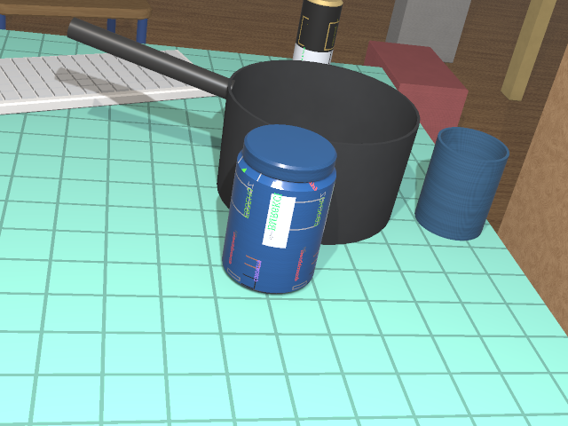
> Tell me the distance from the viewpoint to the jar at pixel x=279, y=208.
25.5 in
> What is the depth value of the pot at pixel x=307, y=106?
35.9 in
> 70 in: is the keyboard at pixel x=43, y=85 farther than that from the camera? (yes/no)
no
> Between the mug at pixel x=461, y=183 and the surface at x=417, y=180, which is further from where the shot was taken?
the surface at x=417, y=180
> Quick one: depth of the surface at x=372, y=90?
34.7 in
